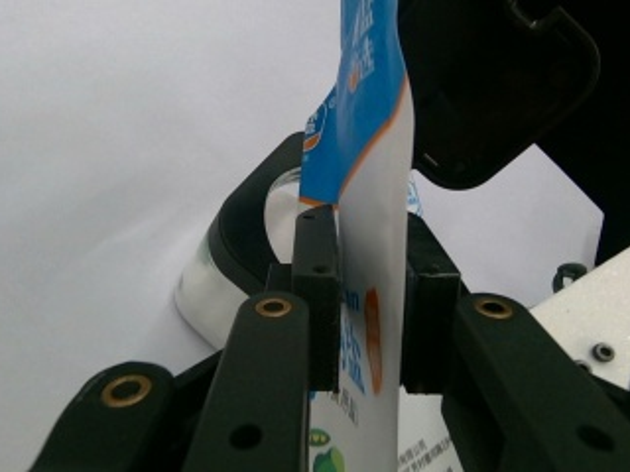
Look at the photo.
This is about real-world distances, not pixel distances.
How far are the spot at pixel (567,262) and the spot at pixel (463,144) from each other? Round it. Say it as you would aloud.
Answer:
twenty-seven centimetres
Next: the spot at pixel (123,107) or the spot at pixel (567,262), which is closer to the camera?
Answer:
the spot at pixel (123,107)
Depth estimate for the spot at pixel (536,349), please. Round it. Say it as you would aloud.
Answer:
six centimetres
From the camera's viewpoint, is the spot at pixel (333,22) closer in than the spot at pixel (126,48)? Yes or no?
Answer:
no
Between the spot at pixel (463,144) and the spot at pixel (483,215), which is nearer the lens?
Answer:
the spot at pixel (463,144)
